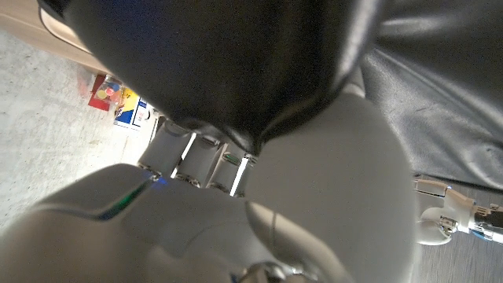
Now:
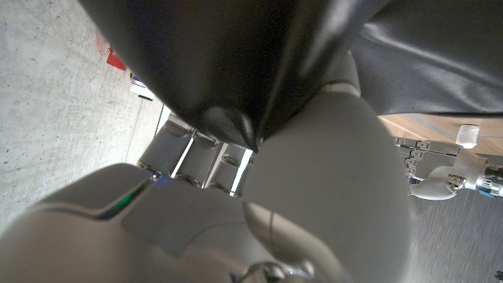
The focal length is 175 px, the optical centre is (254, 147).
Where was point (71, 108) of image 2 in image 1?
[47, 155]
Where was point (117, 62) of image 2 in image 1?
[100, 103]
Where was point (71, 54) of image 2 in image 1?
[49, 102]
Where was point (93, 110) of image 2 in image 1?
[73, 153]
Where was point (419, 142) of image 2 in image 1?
hidden
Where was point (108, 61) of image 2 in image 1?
[90, 103]
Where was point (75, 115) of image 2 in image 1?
[50, 161]
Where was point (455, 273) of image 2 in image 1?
out of view
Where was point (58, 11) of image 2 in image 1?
[36, 63]
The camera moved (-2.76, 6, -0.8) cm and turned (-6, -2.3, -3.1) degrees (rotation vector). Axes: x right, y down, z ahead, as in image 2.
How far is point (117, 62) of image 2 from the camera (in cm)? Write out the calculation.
Match in image 1: (100, 103)
Lens distortion: small, but non-square pixels can throw off triangulation
Estimated depth ≈ 83.0 cm
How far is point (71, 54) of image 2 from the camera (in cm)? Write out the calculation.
Match in image 1: (49, 102)
Lens distortion: small, but non-square pixels can throw off triangulation
Estimated depth ≈ 64.3 cm
